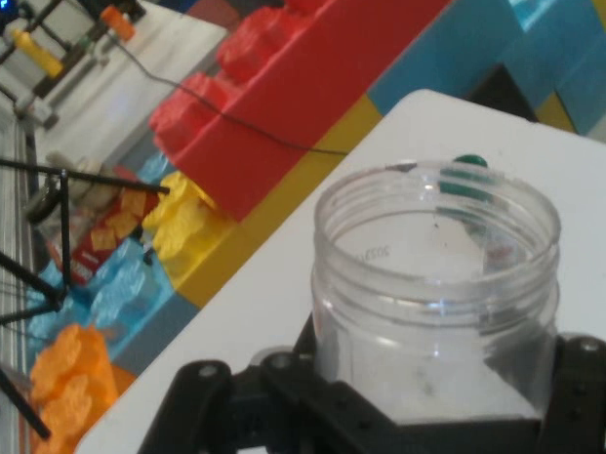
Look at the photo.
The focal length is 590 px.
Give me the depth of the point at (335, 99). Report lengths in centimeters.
93.1

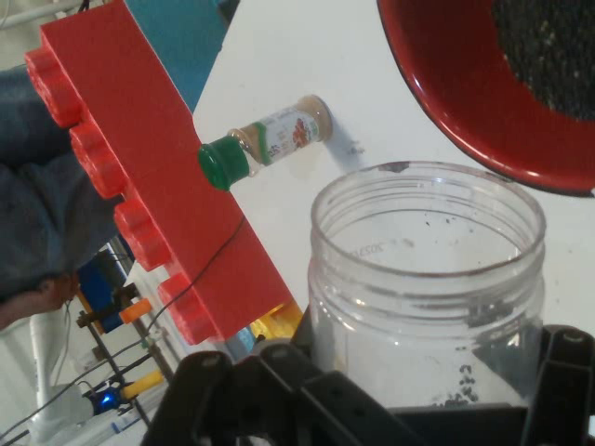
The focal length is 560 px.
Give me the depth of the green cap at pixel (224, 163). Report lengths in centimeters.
39.0

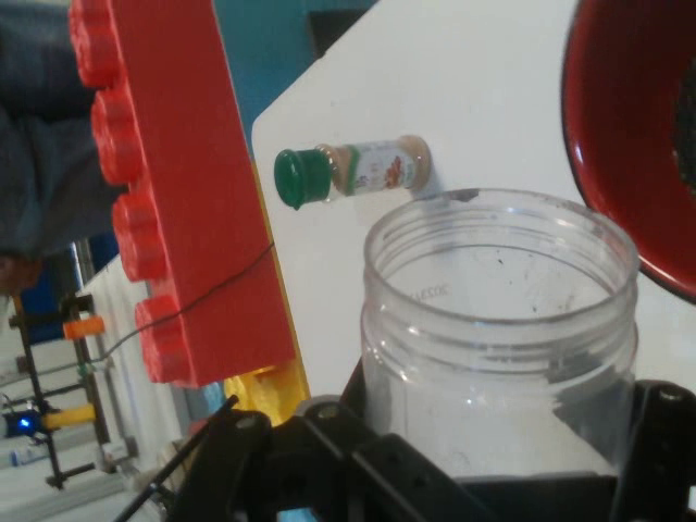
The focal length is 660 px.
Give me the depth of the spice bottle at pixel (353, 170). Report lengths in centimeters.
41.3

